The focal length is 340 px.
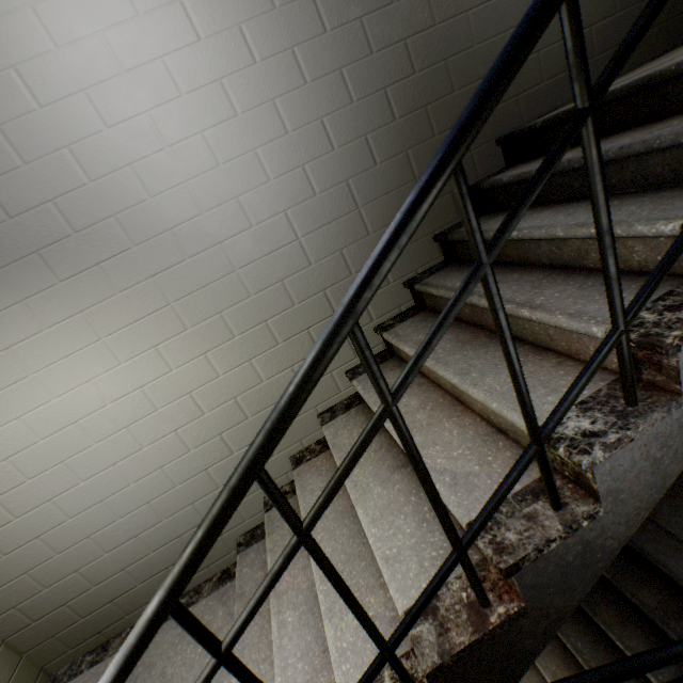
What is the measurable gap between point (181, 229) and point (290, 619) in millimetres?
1967

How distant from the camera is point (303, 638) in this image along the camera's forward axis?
145cm

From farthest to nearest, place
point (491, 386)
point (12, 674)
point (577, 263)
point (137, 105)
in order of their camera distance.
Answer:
point (12, 674) → point (137, 105) → point (577, 263) → point (491, 386)

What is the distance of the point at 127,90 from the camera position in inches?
63.1

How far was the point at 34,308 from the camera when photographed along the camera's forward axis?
1.73m

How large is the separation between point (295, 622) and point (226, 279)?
1717mm

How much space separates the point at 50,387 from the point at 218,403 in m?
0.86

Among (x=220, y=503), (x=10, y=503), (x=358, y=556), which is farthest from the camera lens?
(x=10, y=503)

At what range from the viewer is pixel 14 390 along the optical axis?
180 cm

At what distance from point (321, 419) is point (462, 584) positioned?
129cm

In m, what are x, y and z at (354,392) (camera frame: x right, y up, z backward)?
(0.09, -0.35, -2.33)

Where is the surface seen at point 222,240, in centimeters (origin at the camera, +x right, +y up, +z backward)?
(-65, 55, -187)

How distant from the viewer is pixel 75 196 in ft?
5.43

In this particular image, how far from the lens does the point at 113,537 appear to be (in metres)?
2.15

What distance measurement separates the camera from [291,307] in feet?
6.79

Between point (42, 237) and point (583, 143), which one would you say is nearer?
point (583, 143)

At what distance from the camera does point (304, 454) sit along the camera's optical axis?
228 centimetres

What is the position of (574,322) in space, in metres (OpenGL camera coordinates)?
(0.72, 0.06, -1.06)

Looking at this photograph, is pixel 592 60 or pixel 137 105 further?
pixel 592 60

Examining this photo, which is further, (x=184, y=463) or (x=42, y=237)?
(x=184, y=463)

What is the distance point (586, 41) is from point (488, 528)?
287 centimetres

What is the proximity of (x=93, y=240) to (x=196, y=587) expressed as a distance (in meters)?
2.34

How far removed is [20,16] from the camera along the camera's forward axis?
4.75 feet
